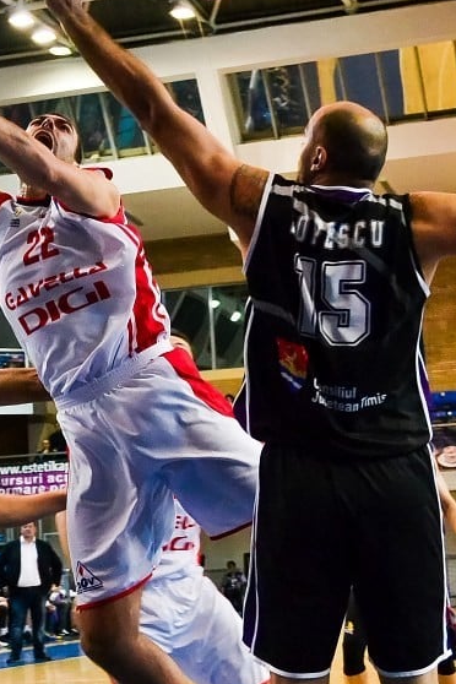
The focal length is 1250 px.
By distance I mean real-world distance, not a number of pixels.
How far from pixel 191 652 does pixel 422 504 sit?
2.24 meters

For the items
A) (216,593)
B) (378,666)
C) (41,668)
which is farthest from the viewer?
(41,668)

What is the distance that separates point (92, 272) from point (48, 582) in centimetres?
1375

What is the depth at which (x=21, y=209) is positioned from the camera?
4350 mm

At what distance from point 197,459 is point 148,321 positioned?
0.51m

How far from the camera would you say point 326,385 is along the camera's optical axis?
11.1 feet

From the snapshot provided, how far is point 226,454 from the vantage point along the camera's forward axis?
4.19 meters

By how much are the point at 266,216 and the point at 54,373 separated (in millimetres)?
1106

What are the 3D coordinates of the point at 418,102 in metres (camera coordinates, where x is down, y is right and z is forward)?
(-4.98, 3.96, 26.60)

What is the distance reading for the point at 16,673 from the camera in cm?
1478

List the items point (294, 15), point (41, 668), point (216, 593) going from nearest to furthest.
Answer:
point (216, 593) → point (41, 668) → point (294, 15)

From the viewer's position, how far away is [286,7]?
1047 inches

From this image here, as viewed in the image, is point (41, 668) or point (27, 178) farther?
point (41, 668)

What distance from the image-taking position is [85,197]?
4.07 meters

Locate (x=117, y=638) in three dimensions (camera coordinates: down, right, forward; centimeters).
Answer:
(97, -36, 402)

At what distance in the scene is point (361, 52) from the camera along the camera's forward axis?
83.2 feet

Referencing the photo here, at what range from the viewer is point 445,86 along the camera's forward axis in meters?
26.3

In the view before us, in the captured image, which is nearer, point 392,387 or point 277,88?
point 392,387

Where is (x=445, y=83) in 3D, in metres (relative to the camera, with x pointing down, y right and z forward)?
(-5.28, 4.45, 26.23)

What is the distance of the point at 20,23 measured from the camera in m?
23.7

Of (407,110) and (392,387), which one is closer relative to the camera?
(392,387)

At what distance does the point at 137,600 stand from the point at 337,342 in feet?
4.17

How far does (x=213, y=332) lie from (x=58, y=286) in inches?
1054
